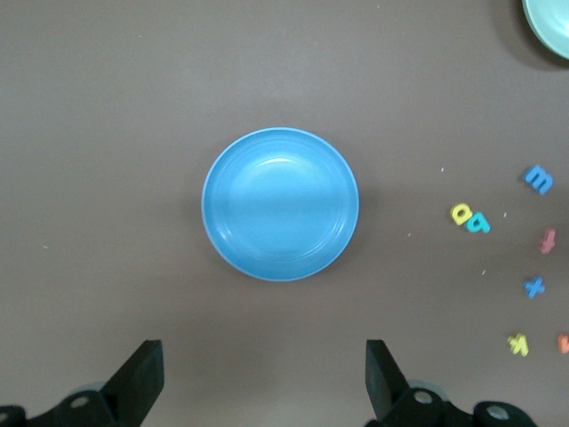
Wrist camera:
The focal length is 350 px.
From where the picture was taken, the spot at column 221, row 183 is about 43.5 cm away.
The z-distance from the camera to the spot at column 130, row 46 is 40.8 cm.
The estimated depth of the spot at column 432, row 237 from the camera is 47.5 cm.
